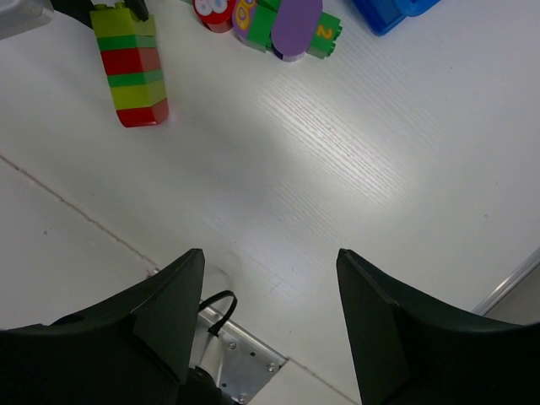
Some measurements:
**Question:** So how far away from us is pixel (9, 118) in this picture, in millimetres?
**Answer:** Roughly 349 mm

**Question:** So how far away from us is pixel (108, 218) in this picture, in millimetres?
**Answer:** Roughly 379 mm

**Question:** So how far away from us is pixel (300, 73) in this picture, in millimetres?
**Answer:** Roughly 343 mm

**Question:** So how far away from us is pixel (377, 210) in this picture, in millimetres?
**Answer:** Roughly 381 mm

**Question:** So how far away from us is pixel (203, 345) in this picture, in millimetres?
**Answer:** Roughly 369 mm

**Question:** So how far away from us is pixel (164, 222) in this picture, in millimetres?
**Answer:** Roughly 381 mm

